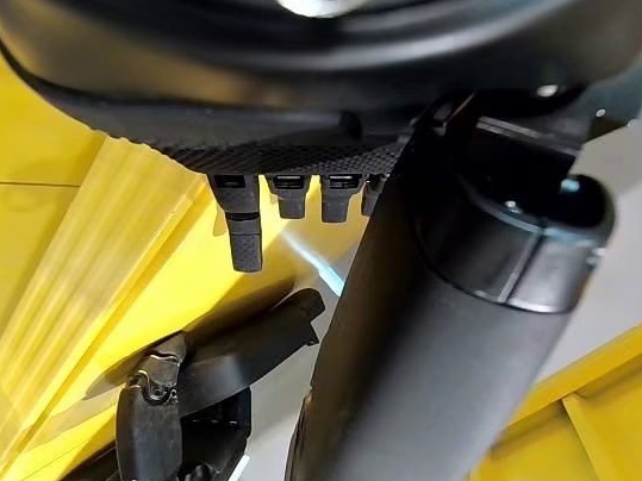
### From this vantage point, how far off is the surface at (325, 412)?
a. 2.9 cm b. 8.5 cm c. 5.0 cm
b. 8.5 cm

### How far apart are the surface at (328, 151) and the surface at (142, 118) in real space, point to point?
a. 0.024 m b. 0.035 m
b. 0.035 m

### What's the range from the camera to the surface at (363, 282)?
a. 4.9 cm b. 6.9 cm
b. 6.9 cm

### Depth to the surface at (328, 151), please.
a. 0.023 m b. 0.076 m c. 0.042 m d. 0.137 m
b. 0.076 m

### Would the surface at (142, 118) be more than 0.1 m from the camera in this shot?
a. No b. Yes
a. No

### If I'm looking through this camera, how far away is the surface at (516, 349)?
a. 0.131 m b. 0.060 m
b. 0.060 m

